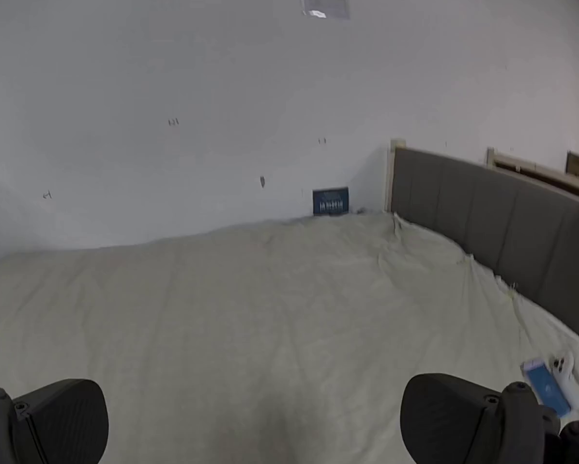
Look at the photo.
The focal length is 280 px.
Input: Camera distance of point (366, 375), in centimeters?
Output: 43.5 centimeters
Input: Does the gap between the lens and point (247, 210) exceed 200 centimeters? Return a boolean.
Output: false
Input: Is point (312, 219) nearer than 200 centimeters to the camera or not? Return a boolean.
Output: true
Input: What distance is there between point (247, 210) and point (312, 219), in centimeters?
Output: 27.9 centimeters
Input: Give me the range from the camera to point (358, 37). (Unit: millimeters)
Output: 1003 millimeters
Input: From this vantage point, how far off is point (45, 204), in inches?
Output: 35.0 inches
